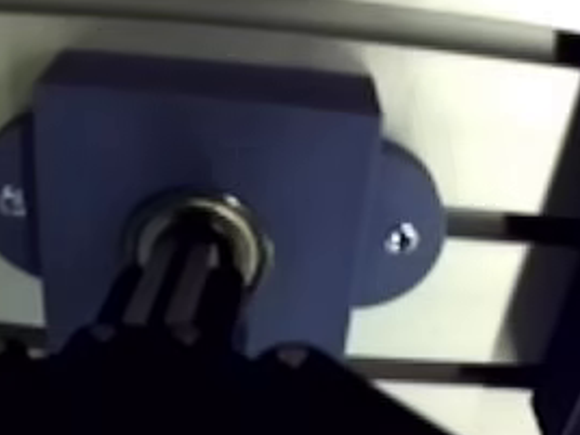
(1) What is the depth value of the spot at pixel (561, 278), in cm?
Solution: Approx. 21.9 centimetres.
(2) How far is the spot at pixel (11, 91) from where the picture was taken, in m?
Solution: Approx. 0.195 metres.
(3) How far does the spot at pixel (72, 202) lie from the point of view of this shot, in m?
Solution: Approx. 0.182 metres.
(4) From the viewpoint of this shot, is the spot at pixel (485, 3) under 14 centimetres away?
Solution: No.
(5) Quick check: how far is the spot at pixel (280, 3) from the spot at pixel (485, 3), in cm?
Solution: Approx. 4.8 centimetres.
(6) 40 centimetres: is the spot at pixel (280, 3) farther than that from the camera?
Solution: No.
